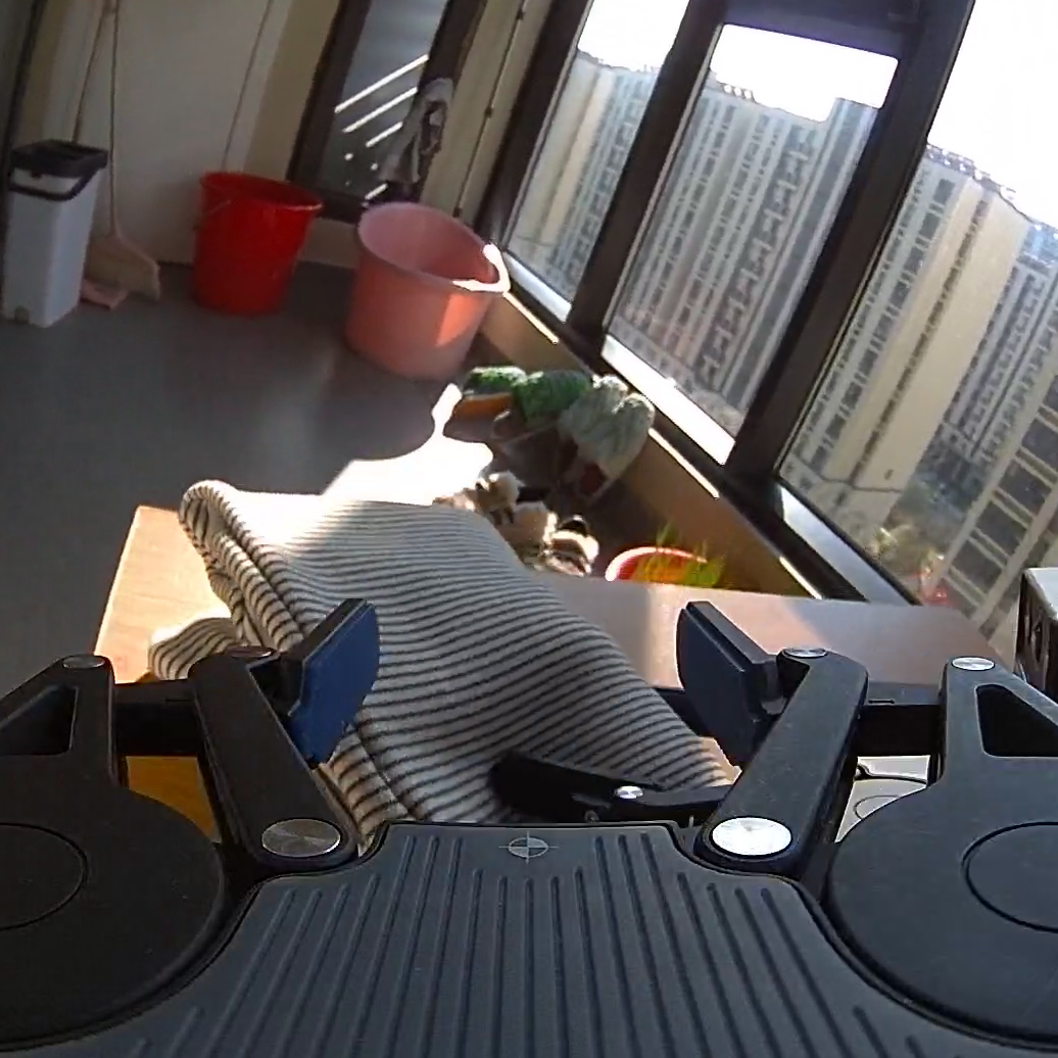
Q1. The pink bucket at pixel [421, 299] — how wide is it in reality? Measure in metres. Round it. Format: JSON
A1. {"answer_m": 0.36}

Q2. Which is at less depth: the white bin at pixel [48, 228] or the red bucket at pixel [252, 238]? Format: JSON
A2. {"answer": "white bin"}

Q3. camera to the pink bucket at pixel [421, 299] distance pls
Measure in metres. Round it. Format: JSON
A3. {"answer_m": 1.84}

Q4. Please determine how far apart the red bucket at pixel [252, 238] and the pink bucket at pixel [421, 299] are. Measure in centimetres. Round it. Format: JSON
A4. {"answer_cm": 47}

